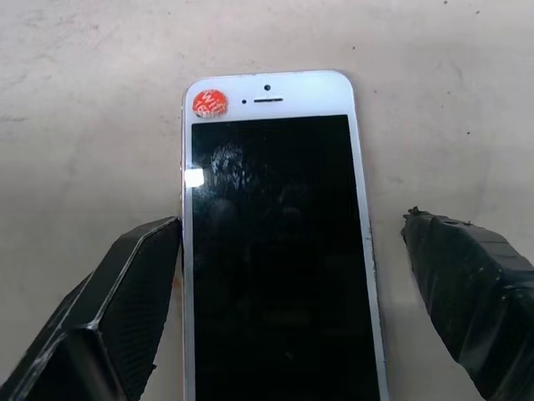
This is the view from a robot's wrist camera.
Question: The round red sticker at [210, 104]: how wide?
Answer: 1.1 centimeters

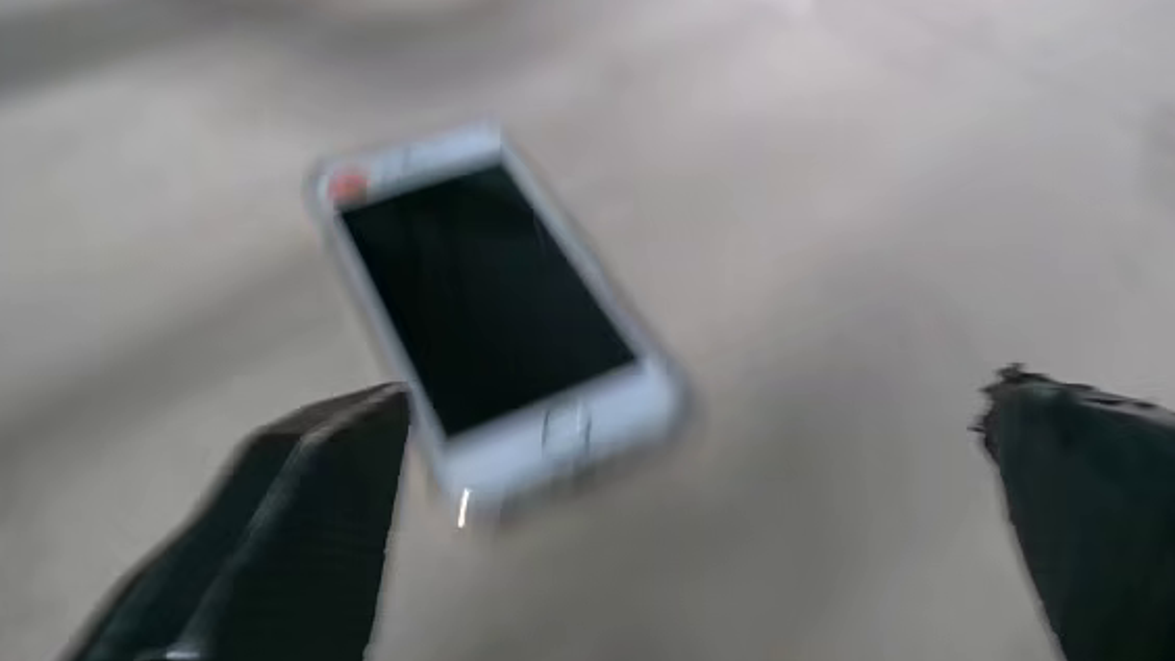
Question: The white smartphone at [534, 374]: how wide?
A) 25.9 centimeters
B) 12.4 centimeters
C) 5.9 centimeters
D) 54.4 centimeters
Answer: C

